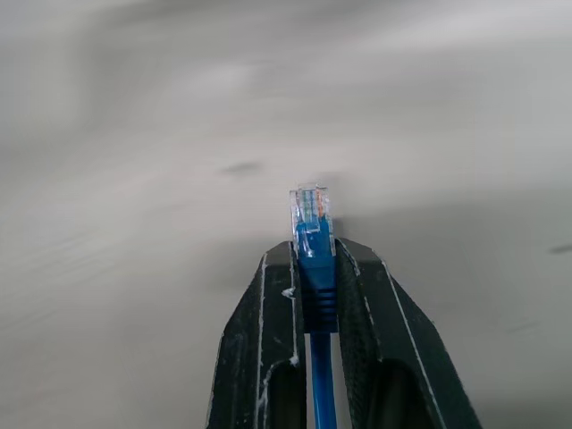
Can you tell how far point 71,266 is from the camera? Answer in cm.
about 10.9 centimetres

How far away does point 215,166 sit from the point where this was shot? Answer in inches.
about 4.8 inches

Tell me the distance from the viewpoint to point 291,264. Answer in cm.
about 8.1 centimetres

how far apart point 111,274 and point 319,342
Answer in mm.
about 67 millimetres

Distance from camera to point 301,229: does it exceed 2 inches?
yes

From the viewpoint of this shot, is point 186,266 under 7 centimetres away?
no

